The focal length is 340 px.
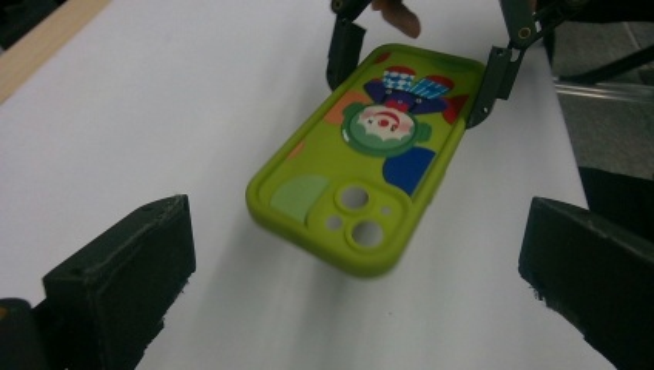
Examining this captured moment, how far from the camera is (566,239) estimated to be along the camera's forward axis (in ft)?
0.251

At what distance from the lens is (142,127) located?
11.18 inches

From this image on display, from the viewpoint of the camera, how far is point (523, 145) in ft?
0.878

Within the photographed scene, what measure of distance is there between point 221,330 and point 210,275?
0.035 m

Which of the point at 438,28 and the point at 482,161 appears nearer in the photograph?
the point at 482,161

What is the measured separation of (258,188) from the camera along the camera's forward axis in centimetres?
16.0

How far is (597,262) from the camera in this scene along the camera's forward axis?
7.0 centimetres

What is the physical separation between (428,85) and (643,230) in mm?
290

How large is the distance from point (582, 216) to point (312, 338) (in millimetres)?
155

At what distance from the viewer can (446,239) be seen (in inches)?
8.80

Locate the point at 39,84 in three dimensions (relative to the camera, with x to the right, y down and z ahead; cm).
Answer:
(-27.5, -9.7, 31.7)

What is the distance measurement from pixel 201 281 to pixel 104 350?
16.2 cm

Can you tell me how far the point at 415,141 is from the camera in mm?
173

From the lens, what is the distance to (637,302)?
6.3 centimetres

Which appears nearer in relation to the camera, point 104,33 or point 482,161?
point 482,161

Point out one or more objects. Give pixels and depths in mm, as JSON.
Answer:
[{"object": "case", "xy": [363, 154], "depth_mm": 169}]

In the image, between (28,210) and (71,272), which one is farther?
(28,210)

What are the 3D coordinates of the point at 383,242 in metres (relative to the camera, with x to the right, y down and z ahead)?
(0.023, 0.024, 0.137)
